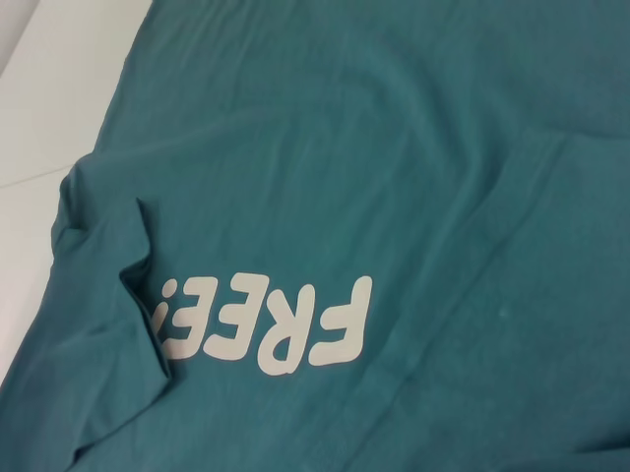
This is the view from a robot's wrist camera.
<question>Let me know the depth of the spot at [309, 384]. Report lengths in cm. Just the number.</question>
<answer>29.4</answer>
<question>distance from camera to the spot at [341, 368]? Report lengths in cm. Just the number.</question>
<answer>28.7</answer>
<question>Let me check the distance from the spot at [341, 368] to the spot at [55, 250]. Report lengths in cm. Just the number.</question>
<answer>30.6</answer>
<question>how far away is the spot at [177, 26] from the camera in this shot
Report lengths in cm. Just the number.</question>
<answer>58.4</answer>
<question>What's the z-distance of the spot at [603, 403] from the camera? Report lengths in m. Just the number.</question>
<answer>0.213</answer>
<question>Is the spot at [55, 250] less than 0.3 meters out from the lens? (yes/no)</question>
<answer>No.</answer>
